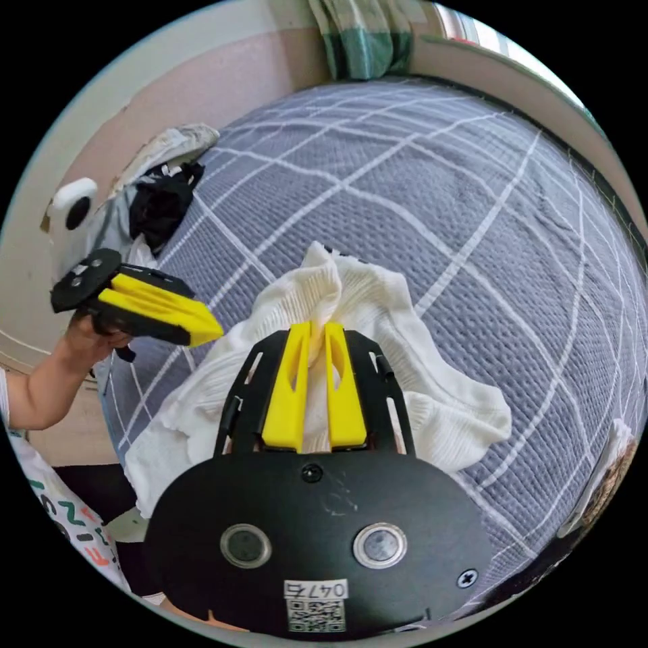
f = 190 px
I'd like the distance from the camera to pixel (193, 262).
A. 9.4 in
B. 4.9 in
A.
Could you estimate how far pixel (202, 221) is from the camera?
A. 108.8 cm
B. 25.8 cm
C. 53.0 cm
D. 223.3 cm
B.
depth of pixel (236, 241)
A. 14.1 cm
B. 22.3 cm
B.
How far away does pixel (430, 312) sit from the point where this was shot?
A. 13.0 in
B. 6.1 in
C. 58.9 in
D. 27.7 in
B.
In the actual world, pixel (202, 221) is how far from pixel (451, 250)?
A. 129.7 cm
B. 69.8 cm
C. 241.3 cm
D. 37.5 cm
D.
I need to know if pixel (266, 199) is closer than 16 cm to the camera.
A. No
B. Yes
A.
